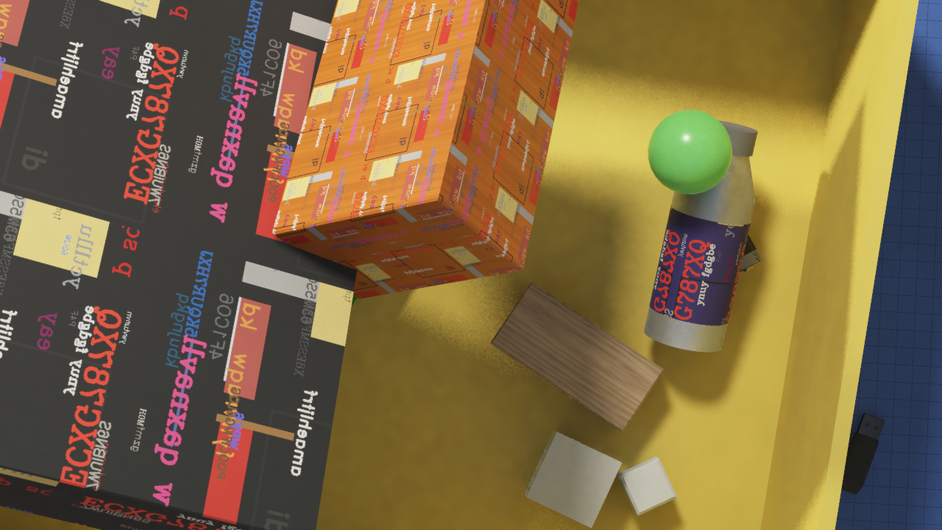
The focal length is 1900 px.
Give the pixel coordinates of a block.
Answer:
[577,356]

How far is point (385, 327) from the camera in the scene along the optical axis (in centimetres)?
106.0

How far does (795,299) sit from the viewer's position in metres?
1.060

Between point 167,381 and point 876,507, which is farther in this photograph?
point 876,507

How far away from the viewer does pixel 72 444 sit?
791 mm

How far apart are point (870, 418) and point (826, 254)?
0.378ft

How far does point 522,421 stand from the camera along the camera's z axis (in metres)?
1.057

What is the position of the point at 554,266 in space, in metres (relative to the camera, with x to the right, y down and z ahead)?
(0.047, 0.001, 1.062)

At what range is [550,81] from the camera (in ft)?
2.901

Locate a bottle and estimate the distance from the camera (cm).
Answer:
(704,255), 100.6 cm

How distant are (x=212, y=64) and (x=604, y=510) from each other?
345 millimetres

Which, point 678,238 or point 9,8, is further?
point 678,238

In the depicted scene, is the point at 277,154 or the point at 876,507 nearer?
the point at 277,154

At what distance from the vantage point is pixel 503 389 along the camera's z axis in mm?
1058

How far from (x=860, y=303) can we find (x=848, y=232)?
0.057 metres

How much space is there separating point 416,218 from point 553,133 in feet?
0.855

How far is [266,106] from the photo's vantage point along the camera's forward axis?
88.9cm

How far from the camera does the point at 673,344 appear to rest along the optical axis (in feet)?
3.340

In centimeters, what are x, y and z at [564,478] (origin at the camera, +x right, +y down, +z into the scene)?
(5.0, 11.4, 101.7)
